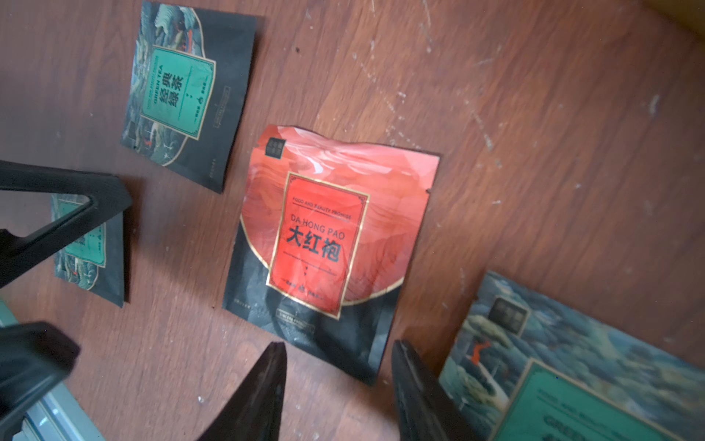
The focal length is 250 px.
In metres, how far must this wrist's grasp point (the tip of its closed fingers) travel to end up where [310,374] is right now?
0.028

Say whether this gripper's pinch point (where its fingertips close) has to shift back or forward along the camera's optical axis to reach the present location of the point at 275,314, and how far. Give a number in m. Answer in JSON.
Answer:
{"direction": "forward", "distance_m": 0.022}

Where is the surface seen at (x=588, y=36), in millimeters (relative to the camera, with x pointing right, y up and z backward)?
(76, 51, -75)

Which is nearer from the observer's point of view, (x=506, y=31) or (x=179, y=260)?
(x=506, y=31)

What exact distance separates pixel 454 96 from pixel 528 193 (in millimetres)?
40

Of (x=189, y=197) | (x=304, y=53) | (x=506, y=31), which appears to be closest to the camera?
(x=506, y=31)

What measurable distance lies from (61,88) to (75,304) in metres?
0.145

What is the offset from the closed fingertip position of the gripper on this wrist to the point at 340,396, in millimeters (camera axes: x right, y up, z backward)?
(-1, -23, -13)

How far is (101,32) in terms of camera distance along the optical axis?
0.156 m

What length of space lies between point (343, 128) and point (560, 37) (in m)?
0.075

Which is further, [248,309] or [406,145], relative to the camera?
[248,309]

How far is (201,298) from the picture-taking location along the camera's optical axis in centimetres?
13.5

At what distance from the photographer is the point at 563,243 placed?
7.9cm

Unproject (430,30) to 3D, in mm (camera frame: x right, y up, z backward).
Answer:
(33, 63, -90)

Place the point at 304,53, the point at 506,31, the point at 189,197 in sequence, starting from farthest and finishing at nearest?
the point at 189,197, the point at 304,53, the point at 506,31

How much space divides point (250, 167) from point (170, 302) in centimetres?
9.2

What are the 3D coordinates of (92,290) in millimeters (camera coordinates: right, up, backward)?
(-168, -47, -168)

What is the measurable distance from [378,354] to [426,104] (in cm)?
9.3

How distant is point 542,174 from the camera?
80mm

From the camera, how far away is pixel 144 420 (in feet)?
0.514

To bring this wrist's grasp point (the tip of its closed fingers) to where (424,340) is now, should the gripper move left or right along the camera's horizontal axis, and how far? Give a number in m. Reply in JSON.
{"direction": "right", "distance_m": 0.032}

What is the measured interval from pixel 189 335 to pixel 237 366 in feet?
0.114

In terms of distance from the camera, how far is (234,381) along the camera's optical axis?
0.424 ft

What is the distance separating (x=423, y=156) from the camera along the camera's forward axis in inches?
3.61

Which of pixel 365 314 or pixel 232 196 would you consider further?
pixel 232 196

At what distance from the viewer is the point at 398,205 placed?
0.312 feet

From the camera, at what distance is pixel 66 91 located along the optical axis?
17.2 cm
